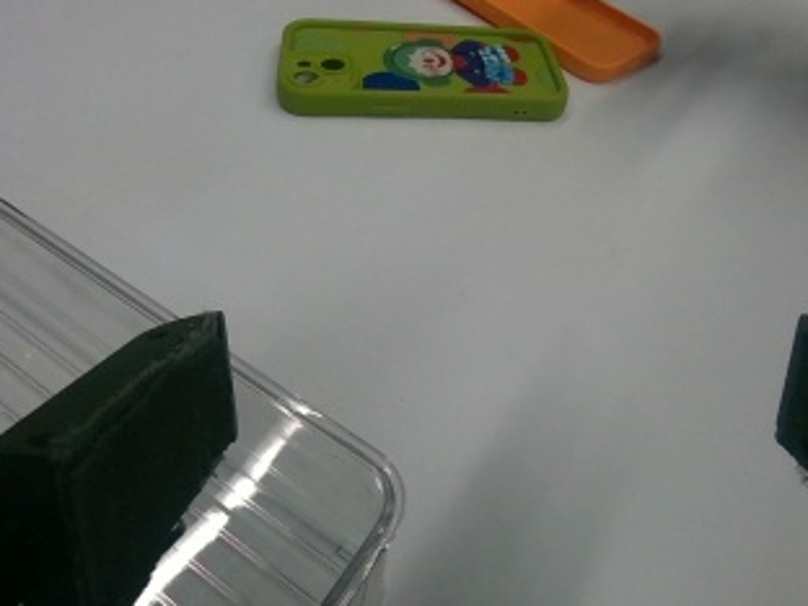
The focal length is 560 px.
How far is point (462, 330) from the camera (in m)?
0.211
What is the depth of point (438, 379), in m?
0.197
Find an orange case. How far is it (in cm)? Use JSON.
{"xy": [607, 42], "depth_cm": 35.7}
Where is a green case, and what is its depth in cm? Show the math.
Position in the image: (361, 68)
Edges: (278, 66), (560, 72)
Size in the image = √((560 - 278)² + (72 - 66)²) = 282 px
Real size ≈ 14.9 cm
Depth = focal length · real size / size in the image = 560 · 14.9 / 282 = 29.6 cm
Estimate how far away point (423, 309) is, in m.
0.214
